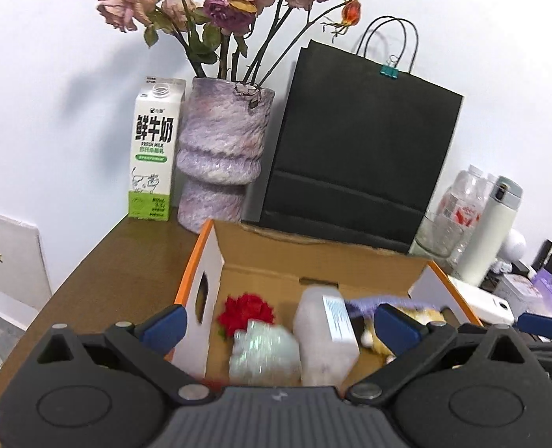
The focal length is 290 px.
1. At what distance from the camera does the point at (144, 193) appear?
44.3 centimeters.
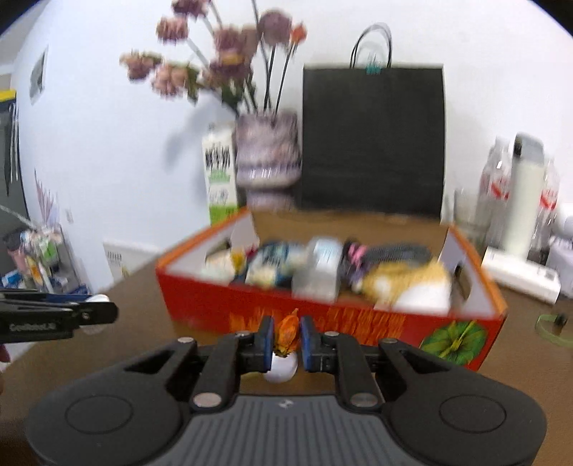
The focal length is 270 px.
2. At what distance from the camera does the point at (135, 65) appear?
37.4 centimeters.
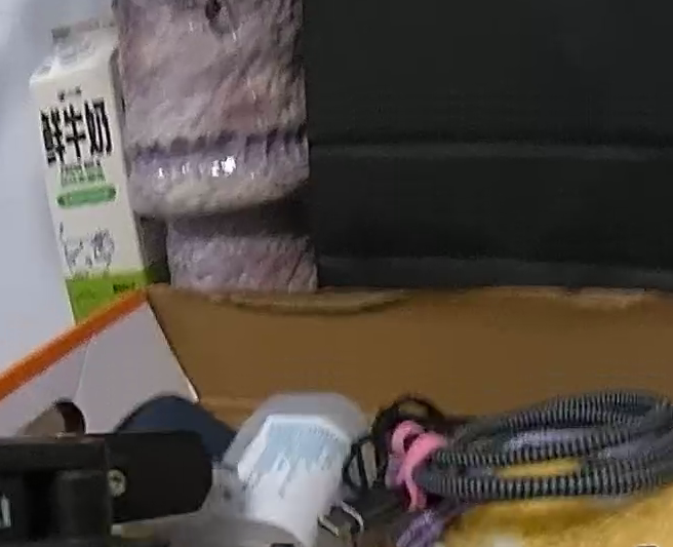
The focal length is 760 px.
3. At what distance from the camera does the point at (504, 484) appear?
20.2 centimeters.
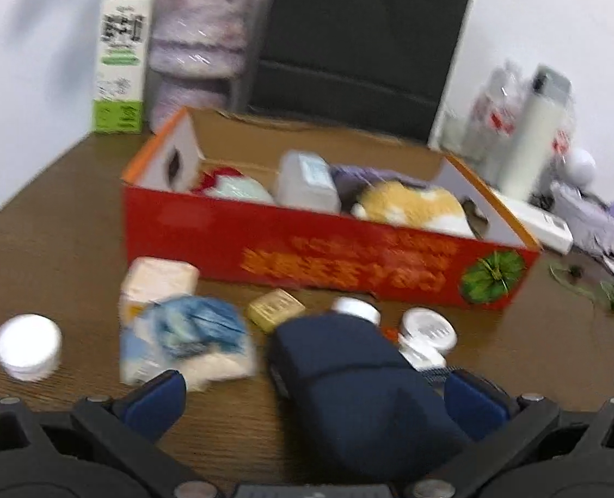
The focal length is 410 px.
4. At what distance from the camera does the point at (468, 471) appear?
6.2 centimeters.
